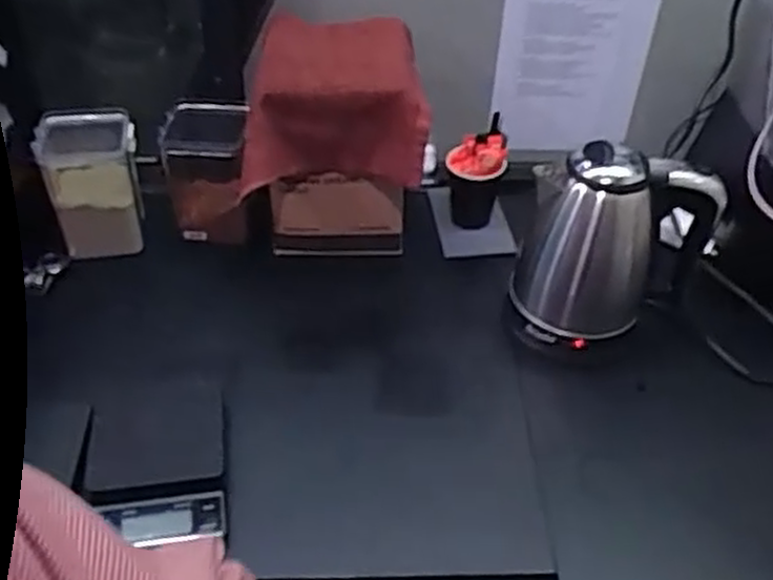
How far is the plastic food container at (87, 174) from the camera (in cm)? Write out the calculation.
Edges: (81, 109), (81, 259)
True span ≈ 18.9 cm
Span in pixels = 259 − 109 = 150 px
Focal length ≈ 810 px
Depth = focal length × true span / span in pixels = 810 × 18.9 / 150 = 102.1 cm
